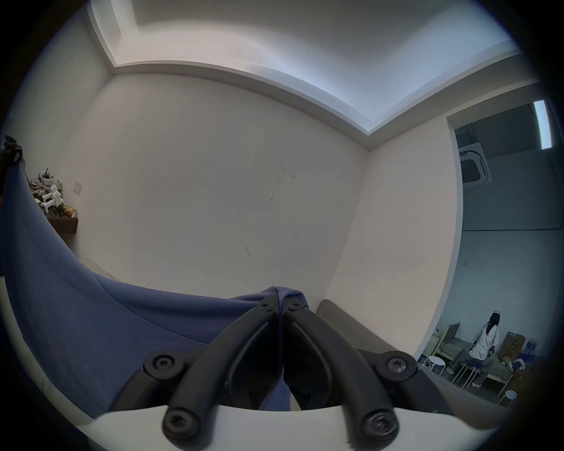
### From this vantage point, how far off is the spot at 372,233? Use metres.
1.010 metres

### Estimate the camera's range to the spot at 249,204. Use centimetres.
109.7 centimetres

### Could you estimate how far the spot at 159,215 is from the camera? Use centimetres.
94.7 centimetres

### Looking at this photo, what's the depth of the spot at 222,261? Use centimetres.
104.5 centimetres

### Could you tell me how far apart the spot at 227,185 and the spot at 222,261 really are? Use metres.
0.509 metres

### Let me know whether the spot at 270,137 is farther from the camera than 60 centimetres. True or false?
true

